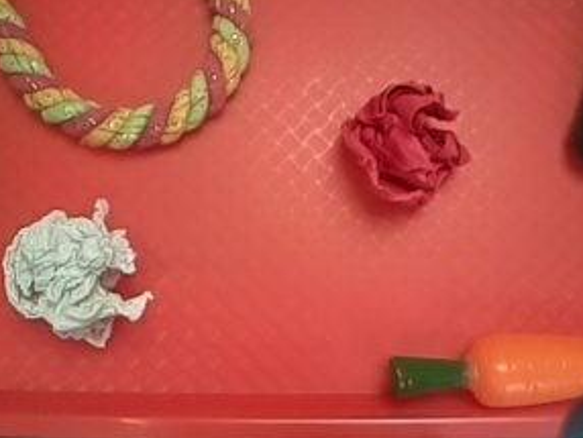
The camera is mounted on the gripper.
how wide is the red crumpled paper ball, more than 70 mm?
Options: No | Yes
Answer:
No
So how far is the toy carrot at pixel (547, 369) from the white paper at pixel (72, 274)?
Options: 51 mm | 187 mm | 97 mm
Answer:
187 mm
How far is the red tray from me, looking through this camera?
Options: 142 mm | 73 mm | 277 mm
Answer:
277 mm
